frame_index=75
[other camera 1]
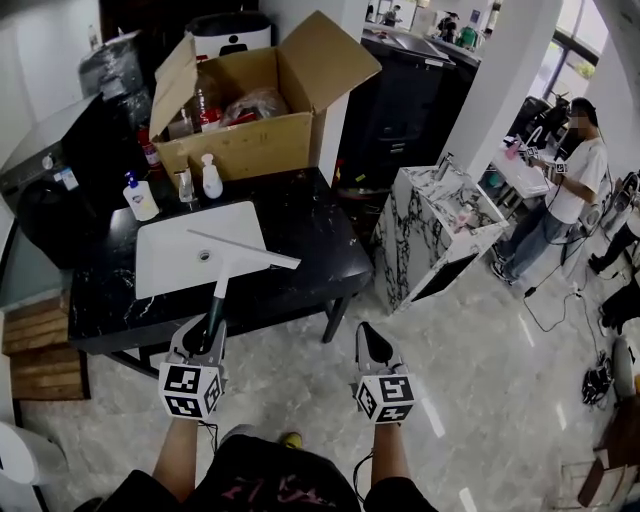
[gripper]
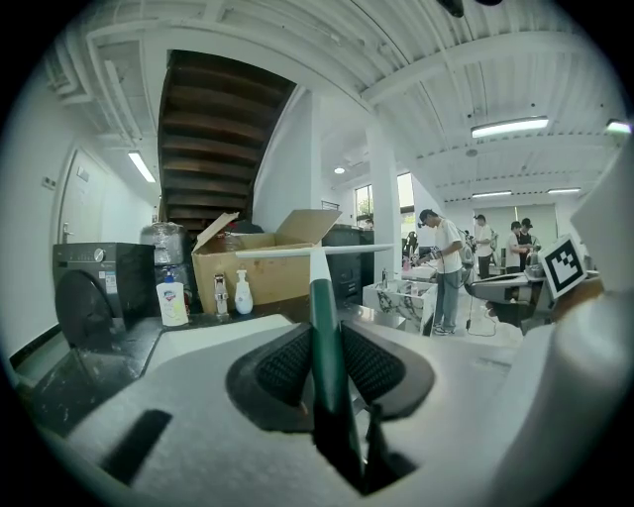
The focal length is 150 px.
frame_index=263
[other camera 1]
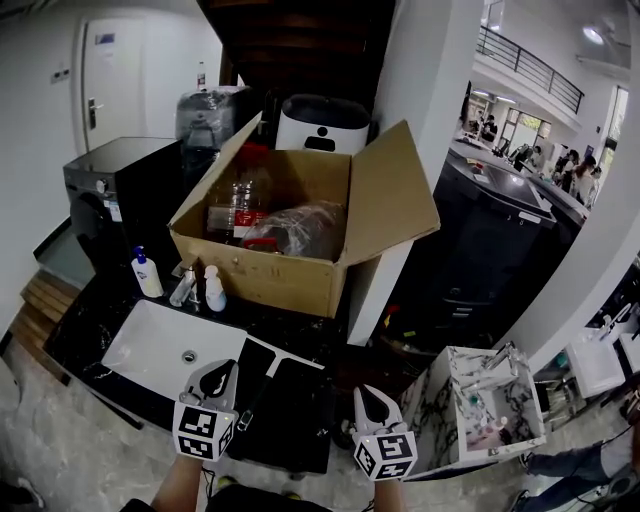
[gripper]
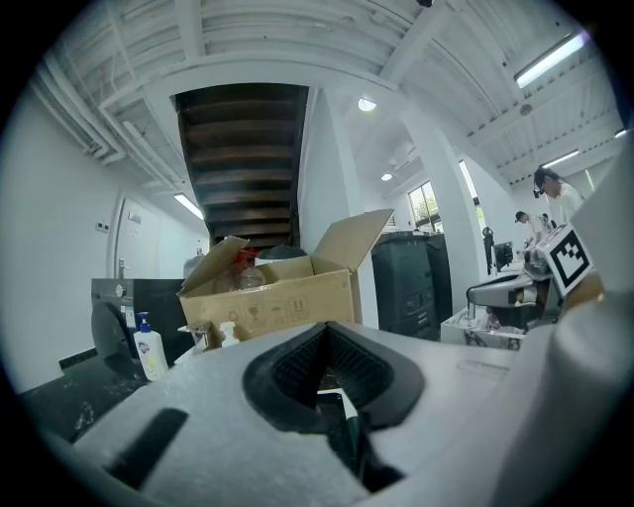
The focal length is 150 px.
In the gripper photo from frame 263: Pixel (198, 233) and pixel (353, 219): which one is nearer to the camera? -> pixel (353, 219)
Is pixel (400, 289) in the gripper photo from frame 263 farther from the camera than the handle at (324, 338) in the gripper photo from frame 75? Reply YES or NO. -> YES
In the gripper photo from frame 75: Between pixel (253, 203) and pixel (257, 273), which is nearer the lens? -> pixel (257, 273)
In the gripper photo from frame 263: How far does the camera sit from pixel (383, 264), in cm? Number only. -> 92.2
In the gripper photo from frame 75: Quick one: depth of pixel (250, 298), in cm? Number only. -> 53.8
